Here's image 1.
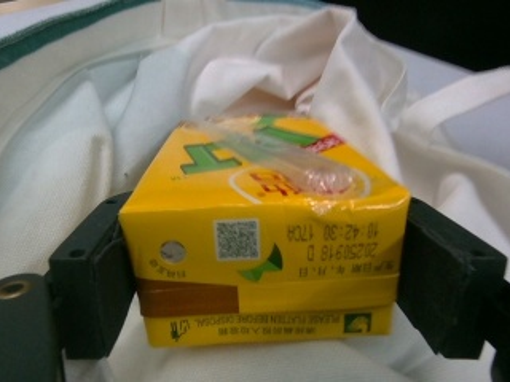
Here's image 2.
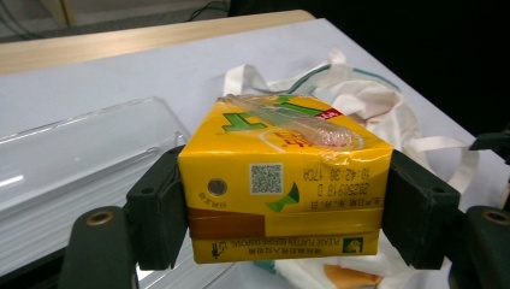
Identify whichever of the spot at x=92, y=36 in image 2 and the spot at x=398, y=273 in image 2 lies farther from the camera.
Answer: the spot at x=92, y=36 in image 2
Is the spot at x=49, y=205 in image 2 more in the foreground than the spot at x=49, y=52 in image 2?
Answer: yes
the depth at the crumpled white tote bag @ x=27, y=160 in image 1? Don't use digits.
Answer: one hundred twenty-five millimetres
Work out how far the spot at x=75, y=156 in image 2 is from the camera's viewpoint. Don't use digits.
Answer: two hundred fifty-nine millimetres
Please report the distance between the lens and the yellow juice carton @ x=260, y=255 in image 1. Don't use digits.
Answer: seventy-seven millimetres
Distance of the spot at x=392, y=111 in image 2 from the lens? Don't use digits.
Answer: three hundred fifty-four millimetres
